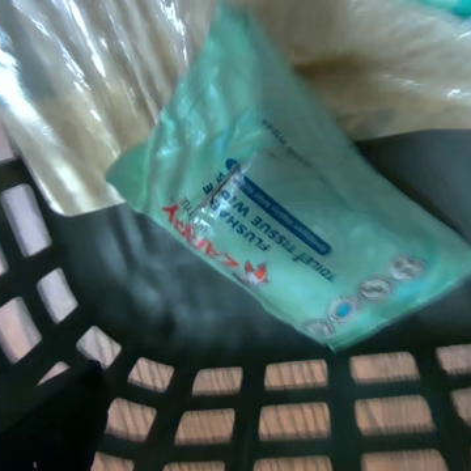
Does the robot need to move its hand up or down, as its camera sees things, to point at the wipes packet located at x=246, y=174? up
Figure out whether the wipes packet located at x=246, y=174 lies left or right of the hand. left
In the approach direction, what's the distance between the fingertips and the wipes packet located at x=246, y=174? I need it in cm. 5.7
